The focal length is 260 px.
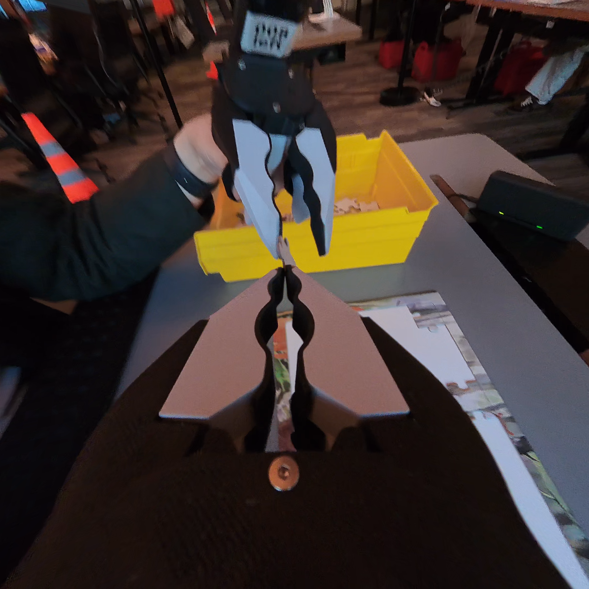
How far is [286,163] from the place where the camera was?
0.759 ft

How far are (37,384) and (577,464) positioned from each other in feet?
1.72

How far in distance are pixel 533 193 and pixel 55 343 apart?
66.0cm

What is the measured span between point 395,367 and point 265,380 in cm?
3.8

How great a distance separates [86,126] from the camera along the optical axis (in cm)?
251.0

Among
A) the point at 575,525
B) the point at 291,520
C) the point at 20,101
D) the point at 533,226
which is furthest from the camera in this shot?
the point at 20,101

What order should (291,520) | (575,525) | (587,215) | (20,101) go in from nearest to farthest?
(291,520) → (575,525) → (587,215) → (20,101)

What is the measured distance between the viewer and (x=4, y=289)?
1.030 feet

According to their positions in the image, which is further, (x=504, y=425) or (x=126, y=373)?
(x=126, y=373)

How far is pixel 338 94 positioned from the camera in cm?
311.0

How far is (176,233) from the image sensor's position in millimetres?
323

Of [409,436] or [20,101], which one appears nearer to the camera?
[409,436]

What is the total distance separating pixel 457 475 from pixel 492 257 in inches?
15.97

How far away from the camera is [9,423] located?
0.867ft

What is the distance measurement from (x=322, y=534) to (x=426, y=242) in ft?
1.39

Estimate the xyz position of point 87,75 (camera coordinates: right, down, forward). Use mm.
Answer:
(-2001, -2116, 2439)

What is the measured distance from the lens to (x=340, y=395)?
7.0cm

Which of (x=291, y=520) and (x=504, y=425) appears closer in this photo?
(x=291, y=520)

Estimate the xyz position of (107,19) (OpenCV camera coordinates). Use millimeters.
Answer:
(-1753, -2585, 2367)

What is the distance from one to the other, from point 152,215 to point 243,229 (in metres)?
0.11

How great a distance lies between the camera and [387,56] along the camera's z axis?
3.40 metres

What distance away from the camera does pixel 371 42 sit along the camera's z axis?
182.13 inches

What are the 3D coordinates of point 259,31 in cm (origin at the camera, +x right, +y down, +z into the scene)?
(-2.5, -18.2, 17.8)
